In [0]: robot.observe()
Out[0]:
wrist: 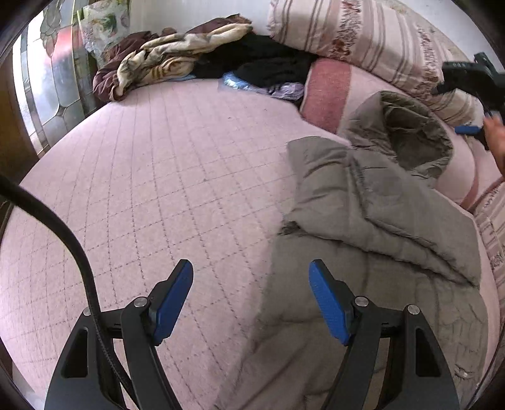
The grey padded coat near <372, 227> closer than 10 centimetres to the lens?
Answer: nope
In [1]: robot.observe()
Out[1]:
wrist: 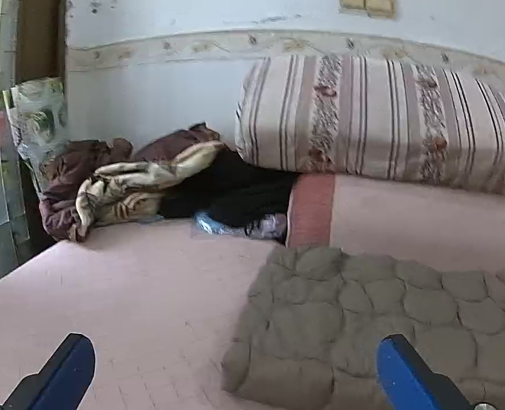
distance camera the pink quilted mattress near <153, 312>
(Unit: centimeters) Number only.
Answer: 56.5
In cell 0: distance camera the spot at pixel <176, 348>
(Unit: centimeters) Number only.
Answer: 12.3
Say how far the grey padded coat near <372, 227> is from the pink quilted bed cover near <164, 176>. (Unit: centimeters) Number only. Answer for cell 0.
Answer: 26.2
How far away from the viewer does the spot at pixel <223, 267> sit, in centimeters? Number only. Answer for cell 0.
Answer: 18.1
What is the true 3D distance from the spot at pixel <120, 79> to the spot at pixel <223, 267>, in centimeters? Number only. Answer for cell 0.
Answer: 51.7
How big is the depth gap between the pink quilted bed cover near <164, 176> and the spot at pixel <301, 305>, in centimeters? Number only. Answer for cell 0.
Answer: 10.7
